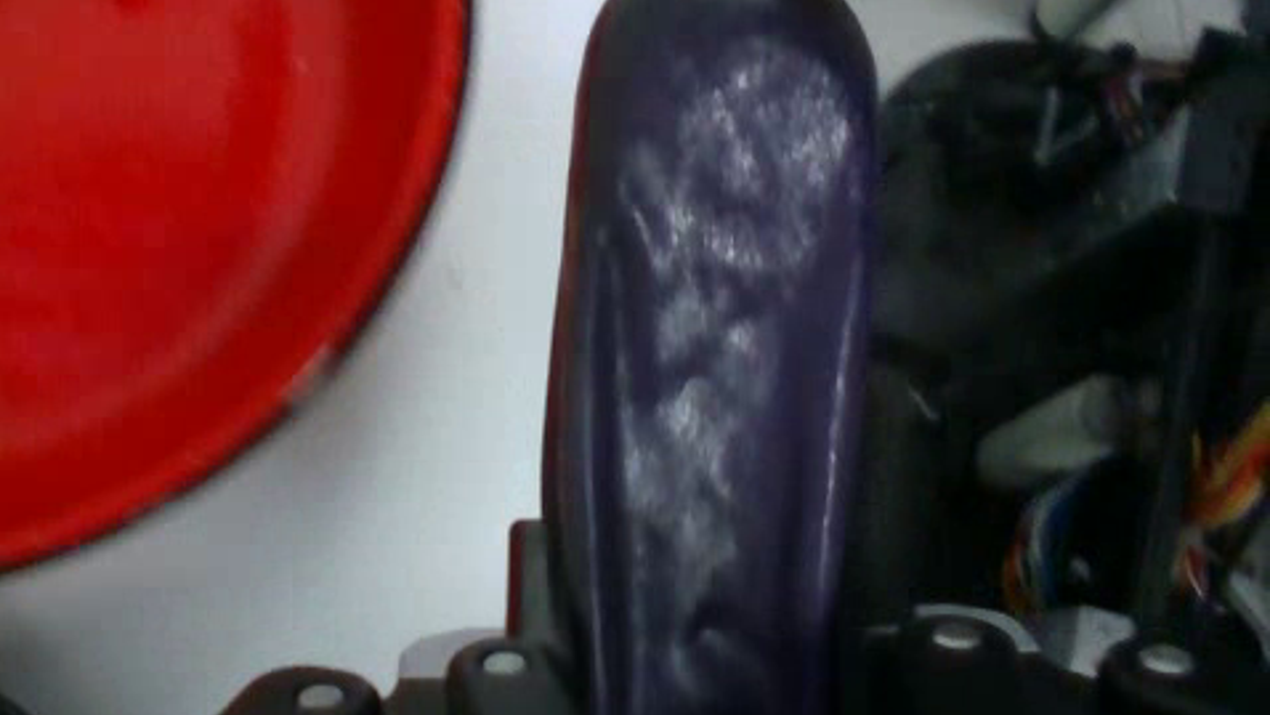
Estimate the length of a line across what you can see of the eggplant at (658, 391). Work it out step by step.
Actual size ≈ 3.3 cm
Endpoints: (548, 386), (861, 401)
Size in the image = sqrt((861 - 548)^2 + (401 - 386)^2) = 313 px
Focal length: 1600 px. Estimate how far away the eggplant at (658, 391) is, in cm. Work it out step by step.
Distance from the camera = focal length * actual size / size in the image = 1600 * 3.3 / 313 = 16.9 cm
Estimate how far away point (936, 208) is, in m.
0.803
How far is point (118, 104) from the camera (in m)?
0.347
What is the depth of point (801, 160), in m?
0.172
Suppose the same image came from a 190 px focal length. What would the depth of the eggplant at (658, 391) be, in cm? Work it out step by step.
Distance from the camera = focal length * actual size / size in the image = 190 * 3.3 / 313 = 2.0 cm
